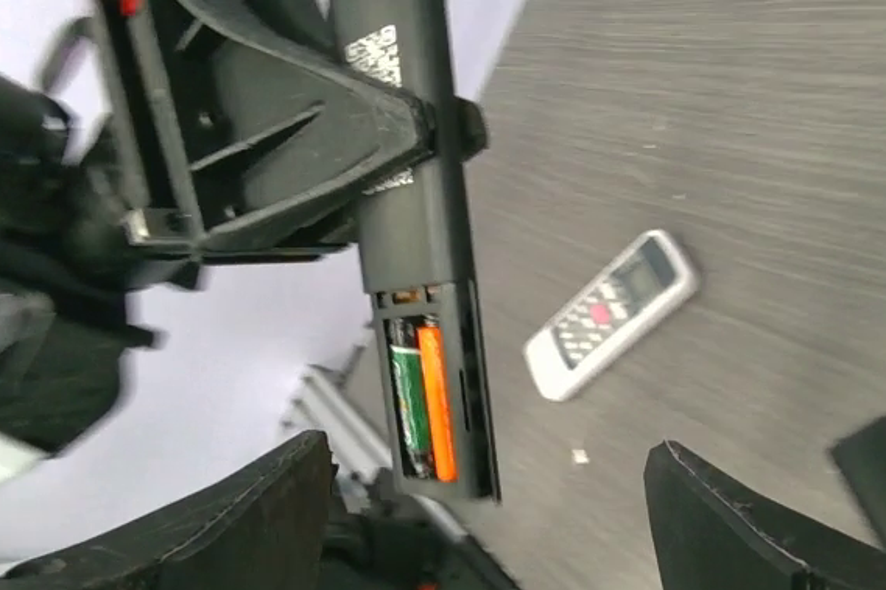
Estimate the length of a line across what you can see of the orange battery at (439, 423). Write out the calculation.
Real size ≈ 4.3 cm
Opposite edges: (429, 324), (445, 482)
Apparent size = √((445 - 429)² + (482 - 324)²) = 159 px
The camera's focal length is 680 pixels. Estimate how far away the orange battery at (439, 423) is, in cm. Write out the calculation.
Distance from the camera = focal length · real size / apparent size = 680 · 4.3 / 159 = 18.4 cm
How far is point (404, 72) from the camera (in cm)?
17.0
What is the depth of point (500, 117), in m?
0.63
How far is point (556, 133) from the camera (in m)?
0.56
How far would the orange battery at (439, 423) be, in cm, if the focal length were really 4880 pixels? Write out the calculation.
Distance from the camera = focal length · real size / apparent size = 4880 · 4.3 / 159 = 132.0 cm
